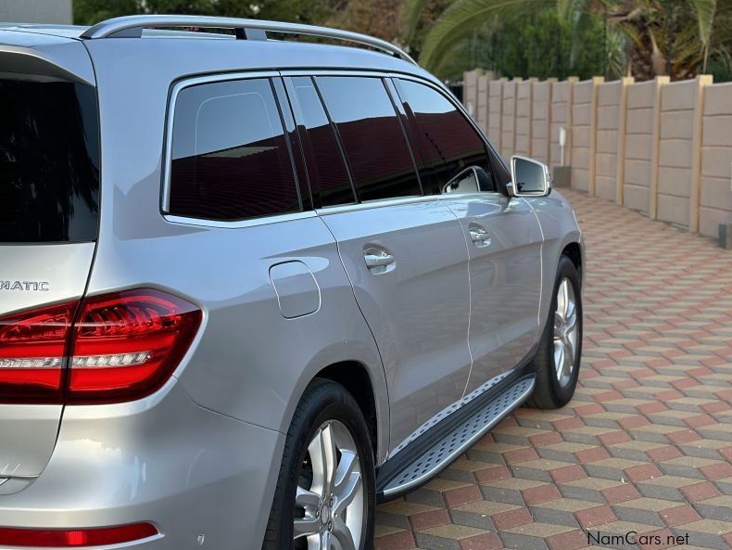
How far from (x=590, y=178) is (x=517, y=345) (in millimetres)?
14875

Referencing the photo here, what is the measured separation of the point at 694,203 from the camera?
47.7 feet

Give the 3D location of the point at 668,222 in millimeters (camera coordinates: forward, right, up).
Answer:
(15727, 4491, 784)

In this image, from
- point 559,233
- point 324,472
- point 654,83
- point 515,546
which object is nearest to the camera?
point 324,472

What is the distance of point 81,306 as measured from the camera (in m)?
2.38

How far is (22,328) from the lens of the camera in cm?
239

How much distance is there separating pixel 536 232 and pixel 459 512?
1.52m

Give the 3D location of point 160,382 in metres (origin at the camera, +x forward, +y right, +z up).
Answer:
(2.44, -0.47, -0.25)

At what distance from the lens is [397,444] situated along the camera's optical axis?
3.80m

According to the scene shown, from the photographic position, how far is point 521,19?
2895cm

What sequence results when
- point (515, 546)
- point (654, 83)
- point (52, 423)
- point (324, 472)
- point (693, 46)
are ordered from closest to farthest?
point (52, 423)
point (324, 472)
point (515, 546)
point (654, 83)
point (693, 46)

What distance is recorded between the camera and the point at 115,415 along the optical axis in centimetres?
237

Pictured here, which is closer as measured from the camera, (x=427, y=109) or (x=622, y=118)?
(x=427, y=109)

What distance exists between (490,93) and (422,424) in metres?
24.3

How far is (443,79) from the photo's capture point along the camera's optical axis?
33163 millimetres

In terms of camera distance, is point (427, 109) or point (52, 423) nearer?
point (52, 423)

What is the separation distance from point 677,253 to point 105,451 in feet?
37.0

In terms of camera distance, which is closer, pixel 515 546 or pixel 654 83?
pixel 515 546

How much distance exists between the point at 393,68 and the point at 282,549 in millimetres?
2151

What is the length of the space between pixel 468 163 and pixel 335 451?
6.38ft

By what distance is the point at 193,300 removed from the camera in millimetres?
2521

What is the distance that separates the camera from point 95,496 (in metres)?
2.33

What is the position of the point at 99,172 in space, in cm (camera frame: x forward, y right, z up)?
(249, -63, 24)
